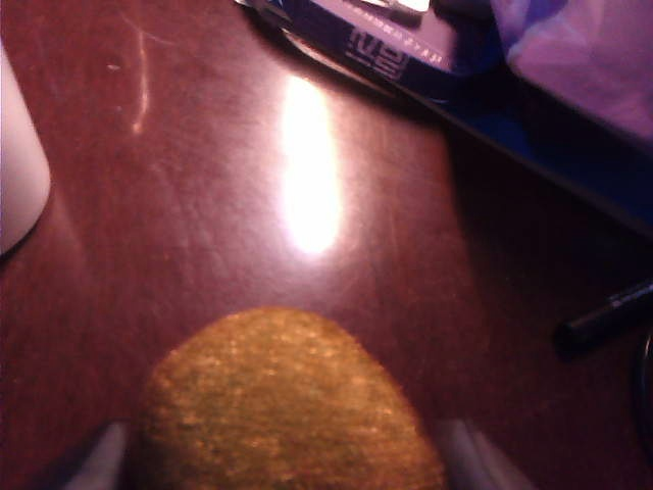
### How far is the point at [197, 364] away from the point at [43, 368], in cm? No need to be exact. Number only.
6

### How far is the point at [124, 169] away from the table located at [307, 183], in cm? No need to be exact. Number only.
6

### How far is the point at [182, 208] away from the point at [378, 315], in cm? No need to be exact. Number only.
7

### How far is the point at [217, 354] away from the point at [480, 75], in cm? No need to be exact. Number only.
17

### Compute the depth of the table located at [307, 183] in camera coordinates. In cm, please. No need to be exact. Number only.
17

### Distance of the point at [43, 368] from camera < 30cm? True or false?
true

